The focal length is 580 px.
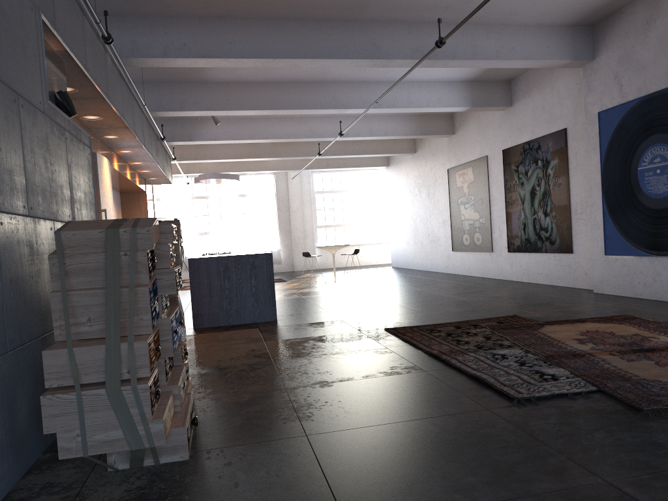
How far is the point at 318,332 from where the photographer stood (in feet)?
22.5

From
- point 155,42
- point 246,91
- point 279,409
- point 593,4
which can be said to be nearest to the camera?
point 279,409

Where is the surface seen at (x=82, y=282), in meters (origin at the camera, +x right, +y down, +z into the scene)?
(-1.40, 0.10, 2.93)

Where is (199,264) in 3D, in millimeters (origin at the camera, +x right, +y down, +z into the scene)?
(-2162, 19, 7872)

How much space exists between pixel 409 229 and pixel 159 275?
15.1m

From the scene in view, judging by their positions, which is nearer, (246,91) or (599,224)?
(599,224)

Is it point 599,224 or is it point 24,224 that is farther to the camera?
point 599,224

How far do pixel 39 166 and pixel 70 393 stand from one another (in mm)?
1659

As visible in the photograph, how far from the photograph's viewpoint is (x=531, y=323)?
21.0ft

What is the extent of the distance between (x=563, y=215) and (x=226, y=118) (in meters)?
7.57

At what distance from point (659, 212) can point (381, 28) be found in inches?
173

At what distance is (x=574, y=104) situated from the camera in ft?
31.0

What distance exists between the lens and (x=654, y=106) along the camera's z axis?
7420mm

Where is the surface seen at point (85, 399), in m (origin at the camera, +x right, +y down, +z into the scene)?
(-1.25, 0.62, 2.64)

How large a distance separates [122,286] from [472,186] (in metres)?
11.3

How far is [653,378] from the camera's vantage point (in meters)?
3.78

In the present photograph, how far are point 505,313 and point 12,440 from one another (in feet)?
19.0

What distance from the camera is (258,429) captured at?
339cm

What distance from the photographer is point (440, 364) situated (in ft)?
15.6

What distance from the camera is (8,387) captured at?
281 cm

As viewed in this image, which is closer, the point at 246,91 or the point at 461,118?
the point at 246,91

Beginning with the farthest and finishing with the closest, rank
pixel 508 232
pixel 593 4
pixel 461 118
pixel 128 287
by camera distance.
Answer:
pixel 461 118
pixel 508 232
pixel 593 4
pixel 128 287

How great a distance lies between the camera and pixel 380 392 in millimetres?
4023
